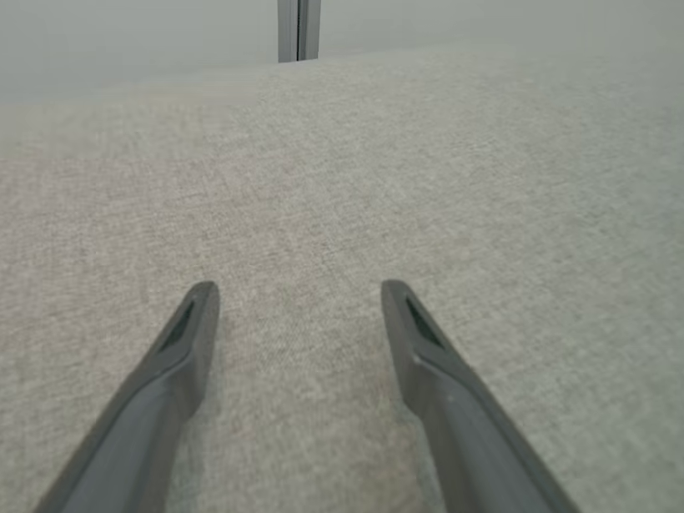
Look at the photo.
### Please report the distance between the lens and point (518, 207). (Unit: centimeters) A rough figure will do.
The camera is 16 cm from point (518, 207).

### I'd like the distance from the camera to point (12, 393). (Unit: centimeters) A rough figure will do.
9 cm, roughly.

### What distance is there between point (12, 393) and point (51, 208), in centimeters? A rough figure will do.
Around 8 cm.

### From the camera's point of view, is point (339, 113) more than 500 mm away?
no

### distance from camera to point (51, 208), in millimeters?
The depth is 137 mm.

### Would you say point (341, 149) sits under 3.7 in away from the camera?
no

